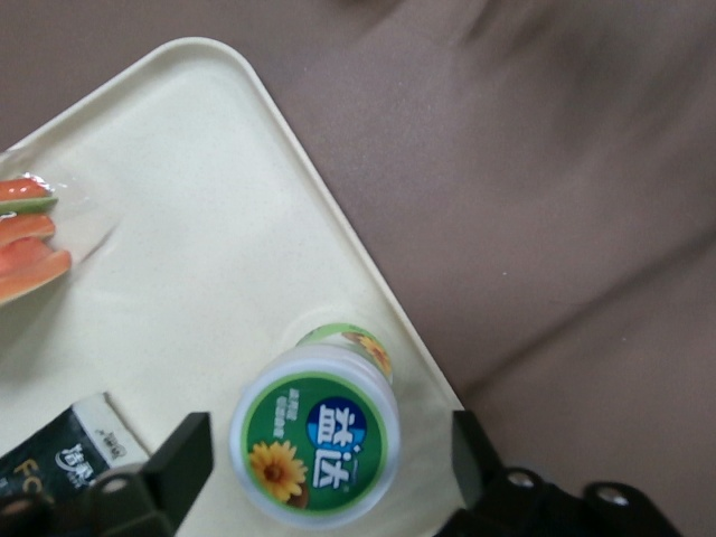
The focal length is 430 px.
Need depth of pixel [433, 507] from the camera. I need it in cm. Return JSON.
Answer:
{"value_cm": 21.2}
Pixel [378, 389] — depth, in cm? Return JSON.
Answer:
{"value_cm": 13.2}
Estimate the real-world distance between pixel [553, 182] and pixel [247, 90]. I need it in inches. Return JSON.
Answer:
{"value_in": 6.2}
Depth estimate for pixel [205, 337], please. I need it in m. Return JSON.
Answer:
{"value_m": 0.218}
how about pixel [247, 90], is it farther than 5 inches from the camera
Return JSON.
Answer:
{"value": true}
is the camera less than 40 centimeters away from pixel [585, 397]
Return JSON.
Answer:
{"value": true}
